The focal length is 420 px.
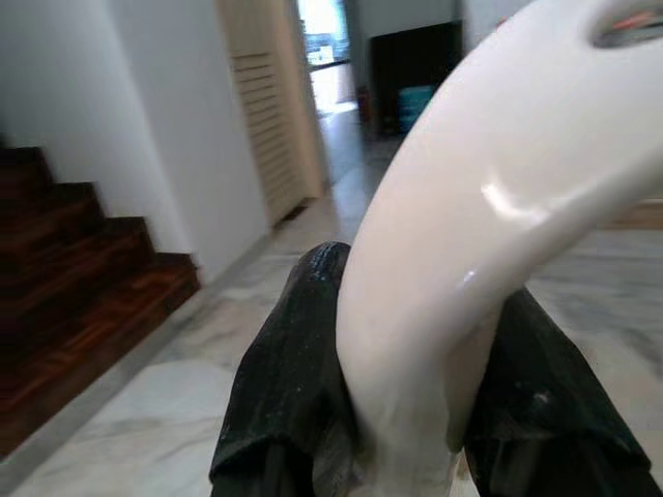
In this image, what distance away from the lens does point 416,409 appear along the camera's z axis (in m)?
0.058

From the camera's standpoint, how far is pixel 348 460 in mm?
64

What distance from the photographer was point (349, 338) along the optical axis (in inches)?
2.24

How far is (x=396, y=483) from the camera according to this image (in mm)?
70

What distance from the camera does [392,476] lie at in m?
0.069

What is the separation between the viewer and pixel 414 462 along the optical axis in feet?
0.218

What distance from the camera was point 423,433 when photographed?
0.201 ft

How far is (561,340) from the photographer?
68mm

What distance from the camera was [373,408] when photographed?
0.192 ft
